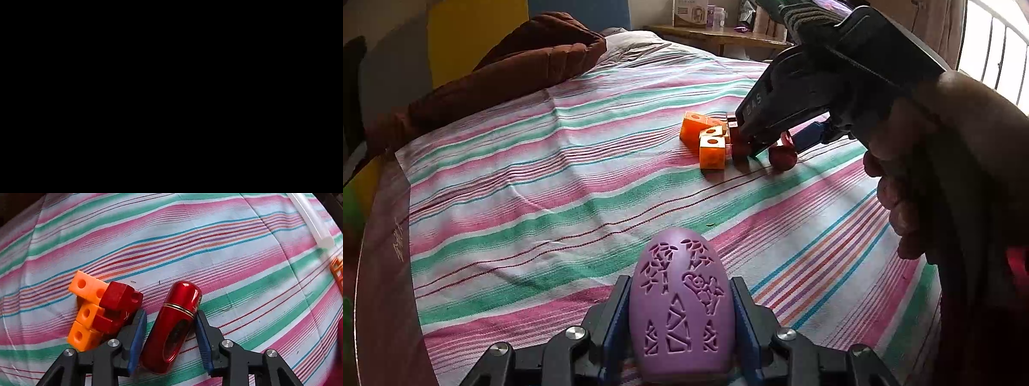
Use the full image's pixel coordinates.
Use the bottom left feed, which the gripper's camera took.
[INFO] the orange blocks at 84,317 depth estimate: 10.1 cm
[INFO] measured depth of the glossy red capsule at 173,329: 9.6 cm
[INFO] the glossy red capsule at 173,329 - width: 2.4 cm
